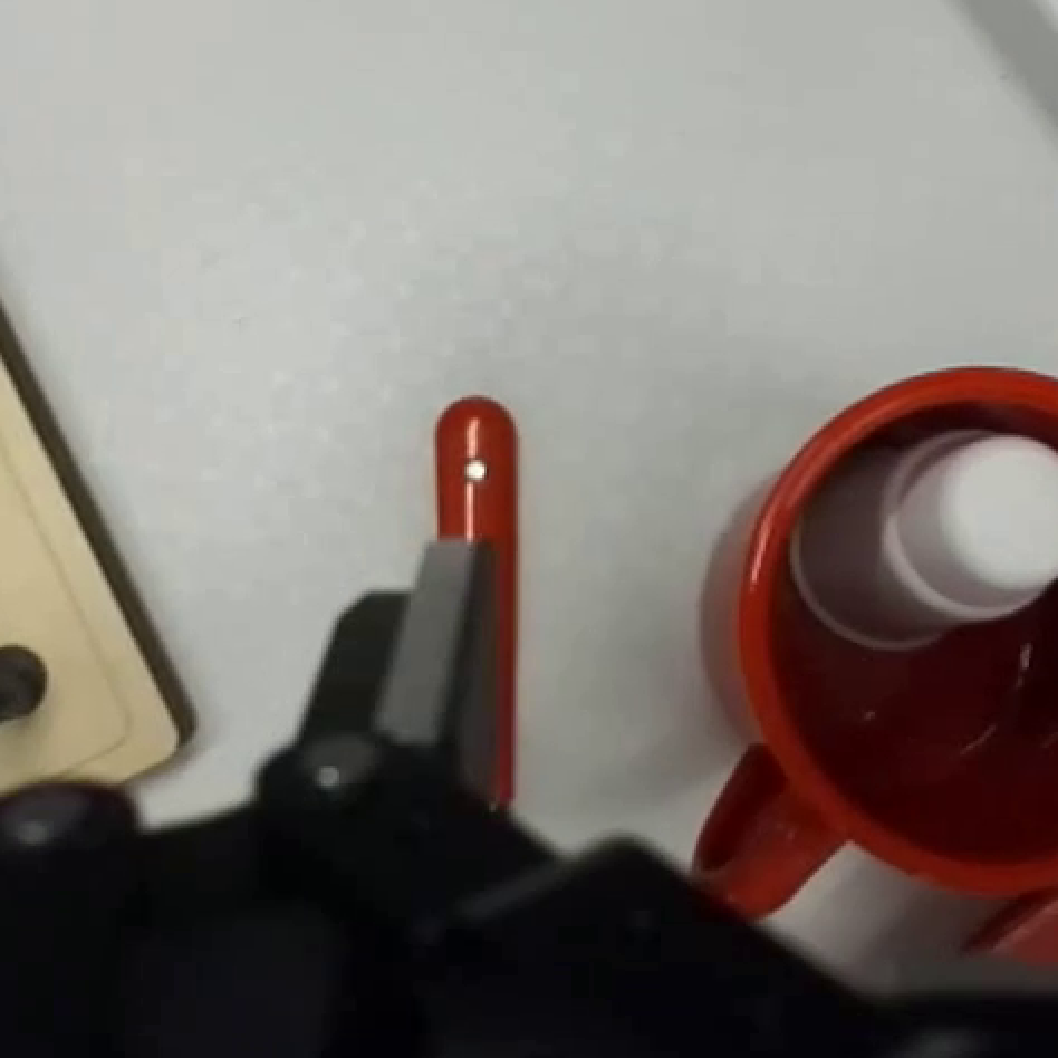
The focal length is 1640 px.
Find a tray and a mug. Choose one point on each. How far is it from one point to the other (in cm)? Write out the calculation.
Tray: at (501, 43), depth ≈ 38.4 cm
Mug: at (996, 751), depth ≈ 35.4 cm
Offset in the image plane ≈ 19.4 cm
Depth offset = 38.4 − 35.4 = 3.0 cm
Total distance = √(offset in the image plane² + depth offset²) = √(19.4² + 3.0²) = 19.6 cm
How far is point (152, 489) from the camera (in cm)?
37.0
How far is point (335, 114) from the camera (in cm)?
38.0
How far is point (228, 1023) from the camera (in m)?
0.112
